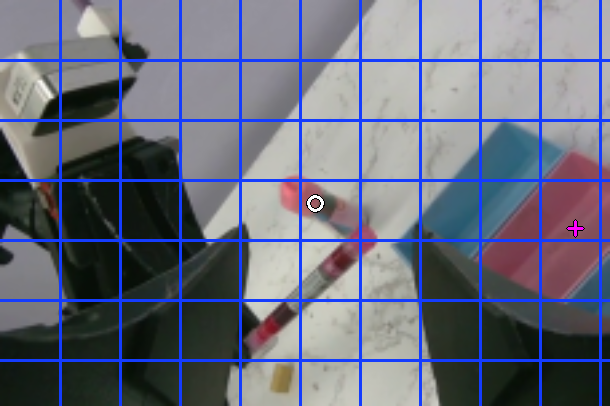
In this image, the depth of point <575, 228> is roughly 38.3 centimetres.
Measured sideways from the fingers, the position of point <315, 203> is 1.8 centimetres to the left.
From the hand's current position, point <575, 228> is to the right.
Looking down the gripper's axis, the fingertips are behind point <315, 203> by 21.2 centimetres.
